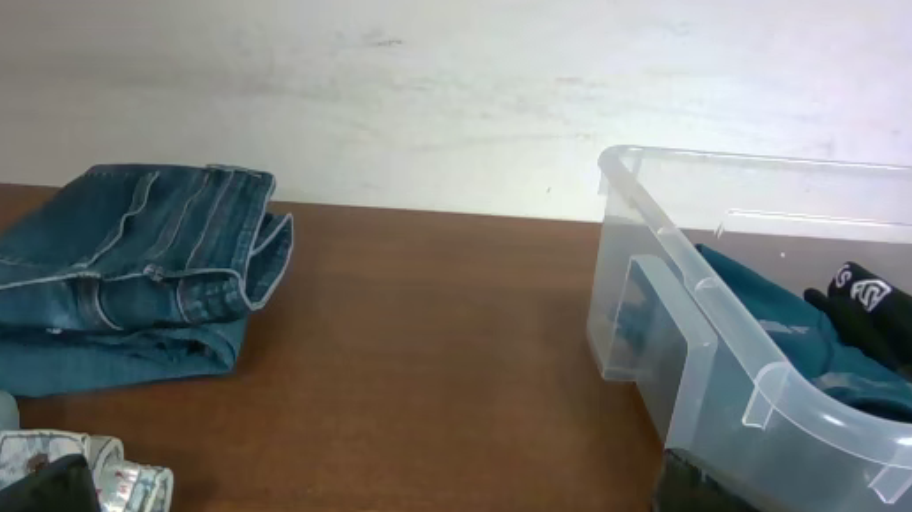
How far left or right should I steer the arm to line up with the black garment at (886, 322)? Right: 29.3 centimeters.
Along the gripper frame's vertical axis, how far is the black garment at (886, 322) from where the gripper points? Down: 9.4 centimeters.
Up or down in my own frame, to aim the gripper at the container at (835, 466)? Down.
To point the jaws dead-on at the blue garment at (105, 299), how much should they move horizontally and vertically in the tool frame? Left: 16.7 centimeters / down: 9.1 centimeters.
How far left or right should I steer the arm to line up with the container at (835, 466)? Right: 14.2 centimeters.
